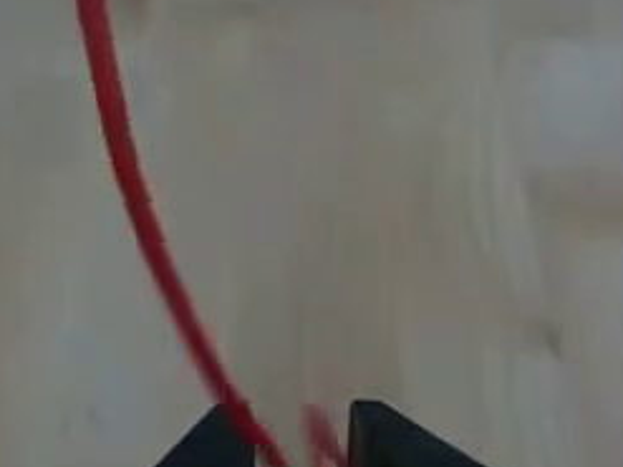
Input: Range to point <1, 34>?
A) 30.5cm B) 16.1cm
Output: A) 30.5cm
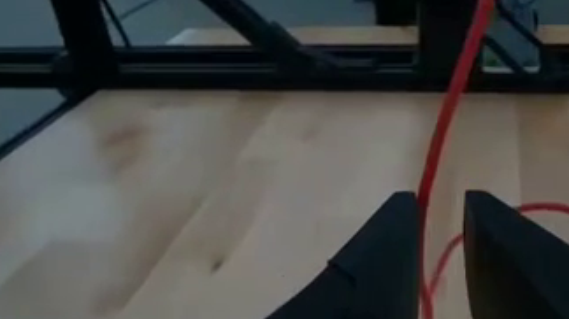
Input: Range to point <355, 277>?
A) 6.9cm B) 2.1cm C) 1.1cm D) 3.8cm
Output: A) 6.9cm
